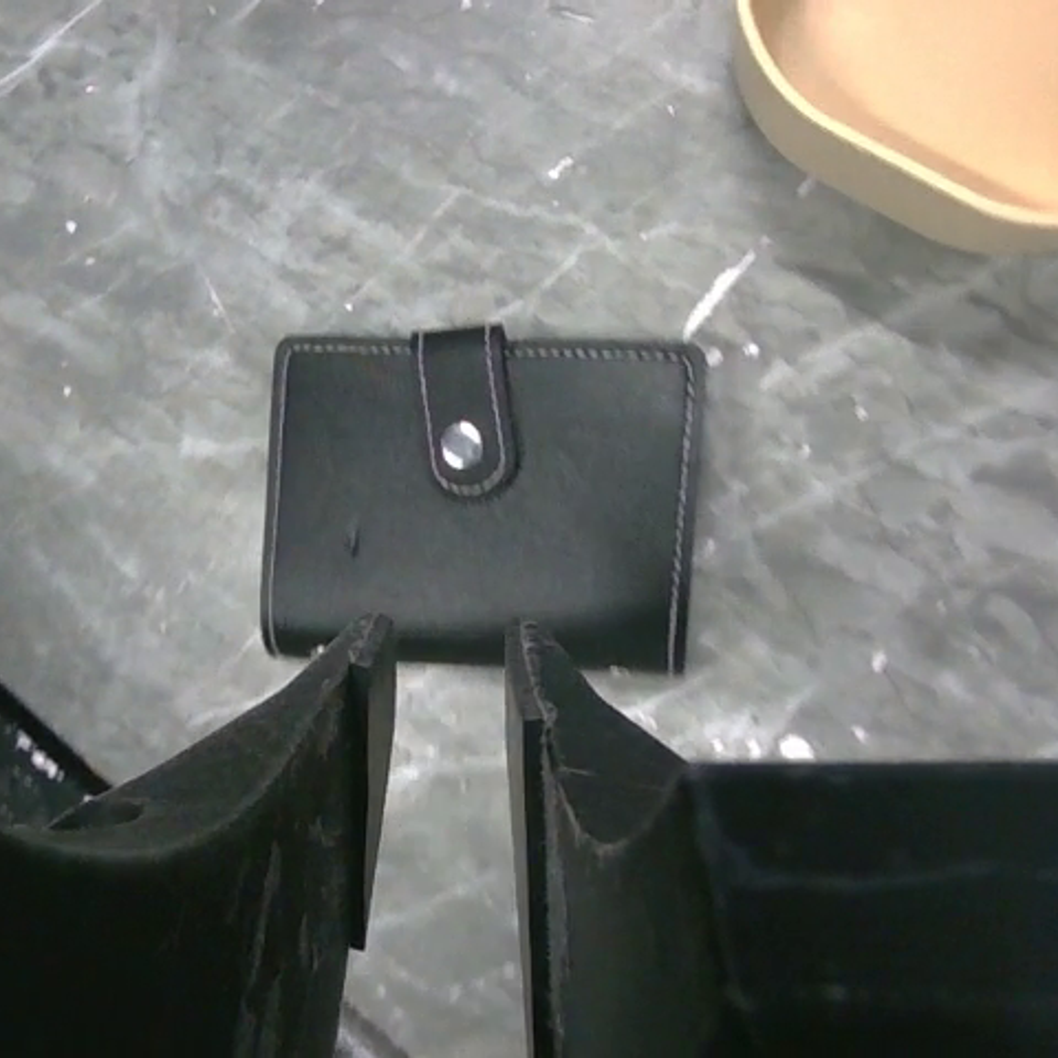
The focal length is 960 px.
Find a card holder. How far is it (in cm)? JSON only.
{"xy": [483, 457], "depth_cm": 22.0}
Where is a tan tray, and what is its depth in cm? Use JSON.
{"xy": [1015, 120], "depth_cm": 20.6}
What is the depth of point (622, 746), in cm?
9.3
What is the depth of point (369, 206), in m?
0.24
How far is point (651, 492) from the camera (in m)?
0.21
